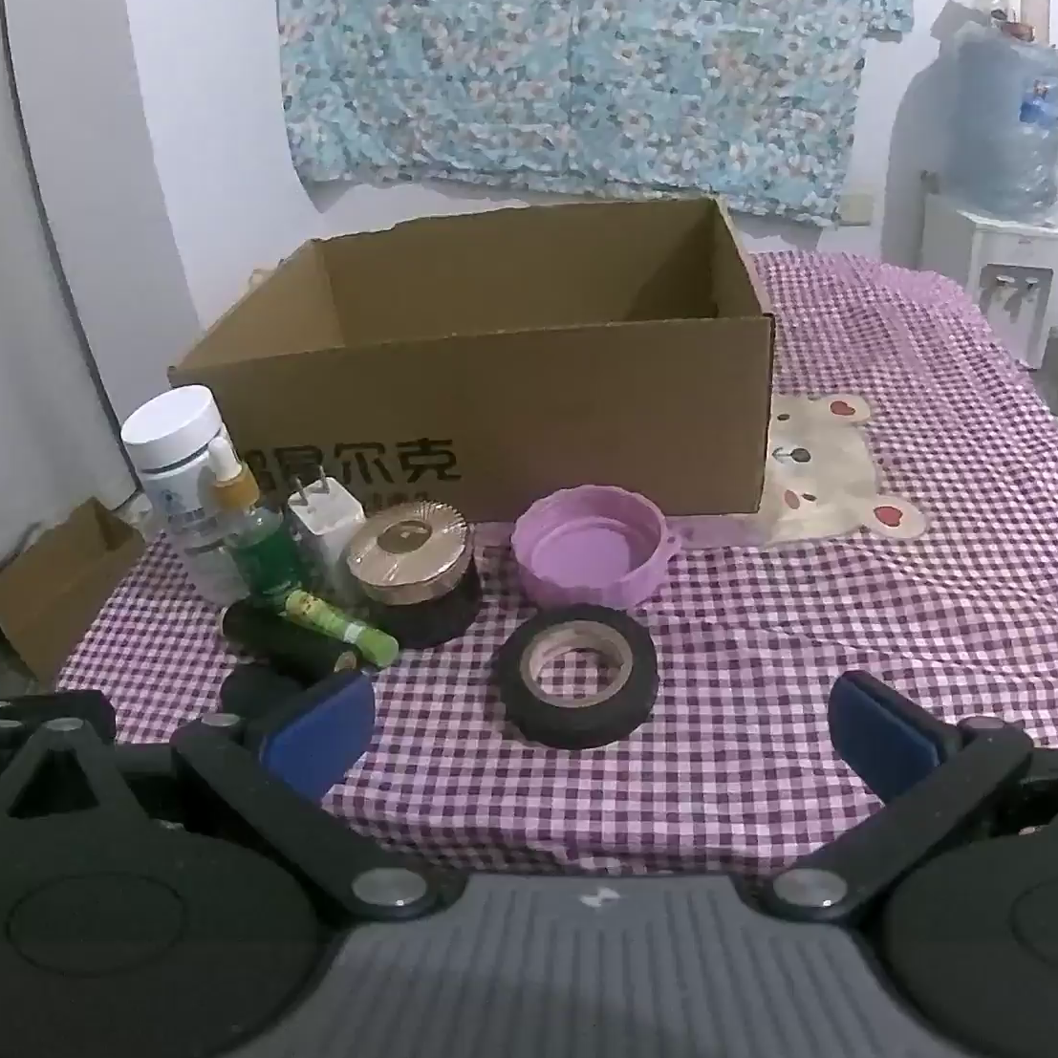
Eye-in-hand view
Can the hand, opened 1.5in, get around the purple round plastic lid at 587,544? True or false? False.
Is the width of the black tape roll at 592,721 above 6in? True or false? False.
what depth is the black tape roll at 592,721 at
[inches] 11.3
